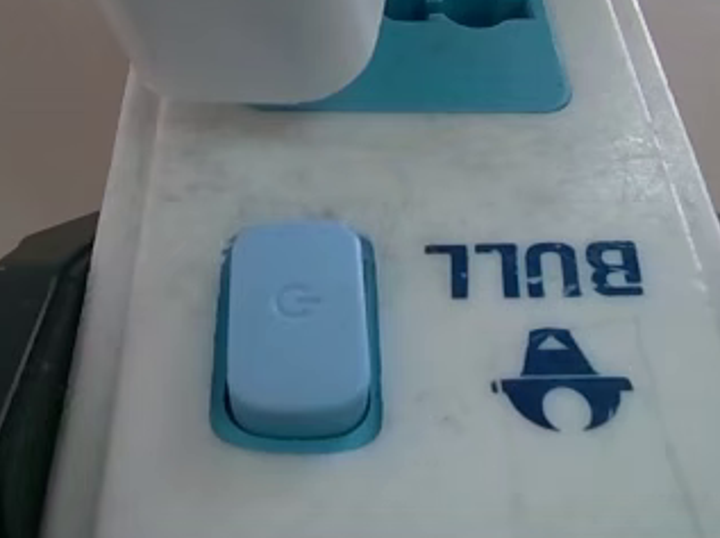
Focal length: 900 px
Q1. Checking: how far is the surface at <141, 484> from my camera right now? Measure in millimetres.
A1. around 66 millimetres

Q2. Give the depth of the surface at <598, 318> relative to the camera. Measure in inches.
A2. around 3.0 inches

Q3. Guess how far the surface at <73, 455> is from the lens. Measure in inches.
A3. around 2.7 inches

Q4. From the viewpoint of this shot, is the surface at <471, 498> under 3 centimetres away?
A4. no

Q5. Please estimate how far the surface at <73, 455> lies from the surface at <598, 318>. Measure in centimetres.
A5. around 4.3 centimetres

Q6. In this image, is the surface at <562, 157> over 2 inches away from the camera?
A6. yes

